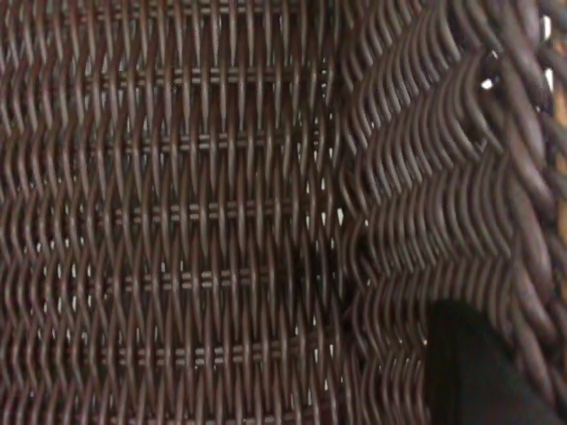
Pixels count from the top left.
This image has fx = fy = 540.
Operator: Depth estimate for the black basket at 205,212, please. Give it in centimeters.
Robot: 18
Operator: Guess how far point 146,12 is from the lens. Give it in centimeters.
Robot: 19
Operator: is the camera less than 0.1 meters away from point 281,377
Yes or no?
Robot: No
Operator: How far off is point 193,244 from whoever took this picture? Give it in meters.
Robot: 0.18
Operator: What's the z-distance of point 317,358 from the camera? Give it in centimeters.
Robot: 17
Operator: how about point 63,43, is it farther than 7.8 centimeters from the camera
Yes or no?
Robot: Yes
